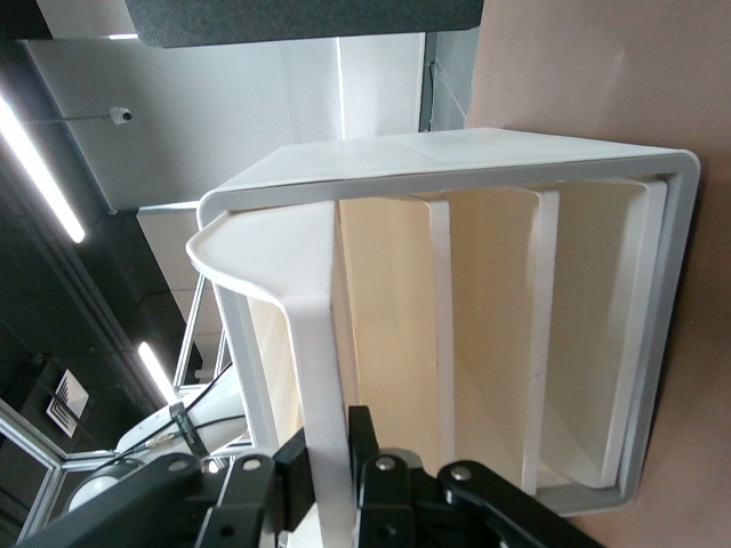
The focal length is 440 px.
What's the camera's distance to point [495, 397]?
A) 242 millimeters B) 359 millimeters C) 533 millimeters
B)
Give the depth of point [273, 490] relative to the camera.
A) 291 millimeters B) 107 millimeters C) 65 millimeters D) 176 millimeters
B)
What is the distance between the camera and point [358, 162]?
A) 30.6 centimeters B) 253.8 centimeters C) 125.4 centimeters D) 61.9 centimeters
A)
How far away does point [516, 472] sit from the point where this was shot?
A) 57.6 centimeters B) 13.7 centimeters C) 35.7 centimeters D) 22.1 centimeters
C)
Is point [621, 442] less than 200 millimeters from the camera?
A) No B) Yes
A)
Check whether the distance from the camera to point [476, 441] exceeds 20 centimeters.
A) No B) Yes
B)
